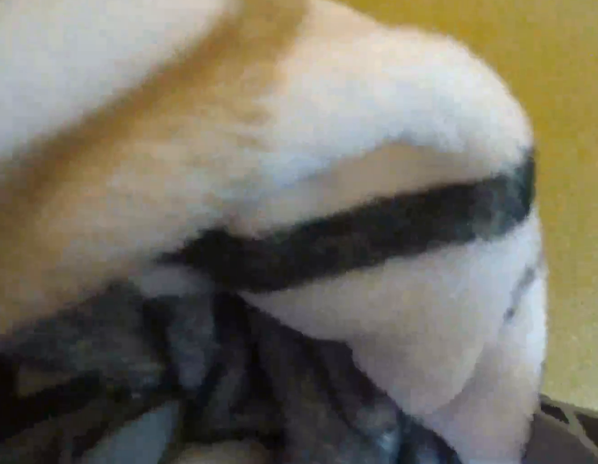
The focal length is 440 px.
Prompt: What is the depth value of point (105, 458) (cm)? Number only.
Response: 7.5

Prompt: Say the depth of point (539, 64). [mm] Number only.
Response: 311

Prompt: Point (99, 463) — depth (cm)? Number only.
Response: 7.4

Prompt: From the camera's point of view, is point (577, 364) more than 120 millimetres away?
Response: Yes

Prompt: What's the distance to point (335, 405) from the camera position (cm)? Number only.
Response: 8.7

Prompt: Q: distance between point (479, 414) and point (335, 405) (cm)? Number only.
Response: 3.0

